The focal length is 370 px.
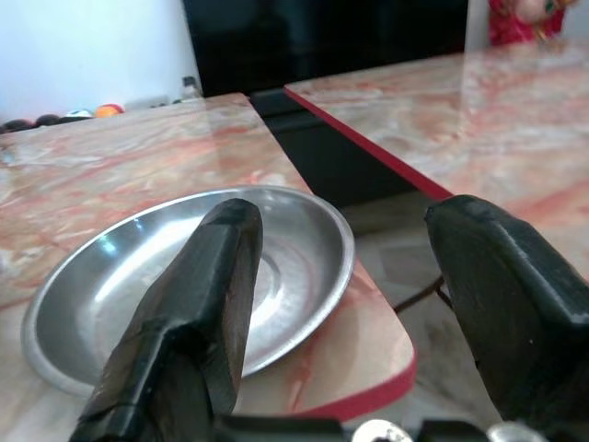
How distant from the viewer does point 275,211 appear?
0.915 ft

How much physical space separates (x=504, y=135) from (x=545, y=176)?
0.369 ft

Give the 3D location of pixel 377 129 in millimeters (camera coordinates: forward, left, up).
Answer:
(508, -113, 119)

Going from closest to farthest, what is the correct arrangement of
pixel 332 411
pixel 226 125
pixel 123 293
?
pixel 332 411, pixel 123 293, pixel 226 125

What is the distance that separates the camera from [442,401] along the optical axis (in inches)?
34.72

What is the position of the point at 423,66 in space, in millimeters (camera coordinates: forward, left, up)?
(883, -306, 356)

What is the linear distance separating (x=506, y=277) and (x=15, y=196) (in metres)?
0.565

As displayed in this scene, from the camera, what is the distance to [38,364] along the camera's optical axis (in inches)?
6.87

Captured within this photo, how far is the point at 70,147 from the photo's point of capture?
645 mm

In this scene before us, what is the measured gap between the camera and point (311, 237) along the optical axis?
25.8cm

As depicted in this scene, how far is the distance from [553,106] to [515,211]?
0.304 meters

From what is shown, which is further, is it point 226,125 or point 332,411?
point 226,125

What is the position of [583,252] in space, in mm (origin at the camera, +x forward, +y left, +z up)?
(235, -183, -23)

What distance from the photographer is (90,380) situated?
17.4cm

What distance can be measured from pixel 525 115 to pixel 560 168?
0.566 ft

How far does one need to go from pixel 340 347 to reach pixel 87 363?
0.438 ft

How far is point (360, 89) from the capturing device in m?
0.760

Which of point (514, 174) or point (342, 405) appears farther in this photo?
point (514, 174)

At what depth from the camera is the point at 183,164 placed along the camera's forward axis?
49.4cm

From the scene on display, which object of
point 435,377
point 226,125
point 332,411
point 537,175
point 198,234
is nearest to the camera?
point 198,234

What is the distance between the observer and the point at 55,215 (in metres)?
0.396

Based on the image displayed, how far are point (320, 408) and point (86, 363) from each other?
0.124 metres

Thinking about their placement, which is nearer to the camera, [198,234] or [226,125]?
[198,234]
